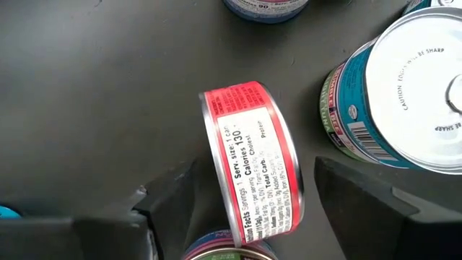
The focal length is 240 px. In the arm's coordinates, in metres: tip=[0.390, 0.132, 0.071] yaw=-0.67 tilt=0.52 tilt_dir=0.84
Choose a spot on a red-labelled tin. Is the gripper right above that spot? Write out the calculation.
Red-labelled tin: at (252, 166)
Where the gripper would land: (250, 169)
Offset right in the picture: about -0.001 m
Offset up in the picture: about 0.002 m
Picture right, in the arm's axes = (cos(yaw), sin(yaw)) = (cos(-0.67), sin(-0.67)) = (0.784, -0.621)
Picture up, in the arm's axes = (-sin(yaw), cos(yaw)) = (0.621, 0.784)
Move = offset right * picture right + offset up * picture up = -0.001 * (0.784, -0.621) + 0.002 * (0.621, 0.784) = (0.000, 0.002) m
New position = tip + move = (0.390, 0.132) + (0.000, 0.002) = (0.390, 0.134) m
Distance to move = sqrt(0.000^2 + 0.002^2) = 0.002 m
Lined up (within 0.02 m)? 0.002 < 0.02, so yes
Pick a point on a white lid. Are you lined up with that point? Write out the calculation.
White lid: at (397, 94)
Where the gripper would land: (250, 169)
Offset right in the picture: about 0.076 m
Offset up in the picture: about 0.038 m
Picture right, in the arm's axes = (cos(yaw), sin(yaw)) = (cos(-0.67), sin(-0.67)) = (0.784, -0.621)
Picture up, in the arm's axes = (-sin(yaw), cos(yaw)) = (0.621, 0.784)
Move = offset right * picture right + offset up * picture up = 0.076 * (0.784, -0.621) + 0.038 * (0.621, 0.784) = (0.083, -0.017) m
New position = tip + move = (0.390, 0.132) + (0.083, -0.017) = (0.473, 0.115) m
Distance to move = sqrt(0.083^2 + (-0.017)^2) = 0.085 m
Lined up (within 0.02 m)? 0.085 >= 0.02, so no
